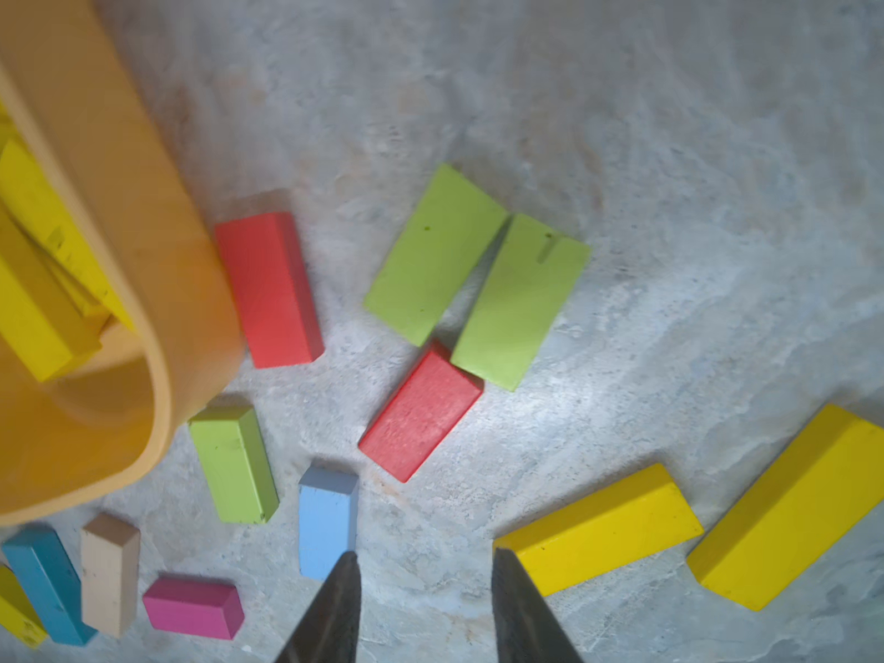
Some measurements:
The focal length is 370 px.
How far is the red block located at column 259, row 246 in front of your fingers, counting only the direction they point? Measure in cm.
approx. 9.2 centimetres
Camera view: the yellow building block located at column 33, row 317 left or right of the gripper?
left
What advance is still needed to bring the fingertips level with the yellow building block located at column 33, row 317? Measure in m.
approx. 0.080 metres
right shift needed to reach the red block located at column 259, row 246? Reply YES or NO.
NO
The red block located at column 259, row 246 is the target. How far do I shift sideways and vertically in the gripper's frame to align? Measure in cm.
left by 7.2 centimetres / up by 5.4 centimetres
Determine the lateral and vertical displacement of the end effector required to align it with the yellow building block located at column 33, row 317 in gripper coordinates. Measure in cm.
left by 16.6 centimetres / up by 2.9 centimetres
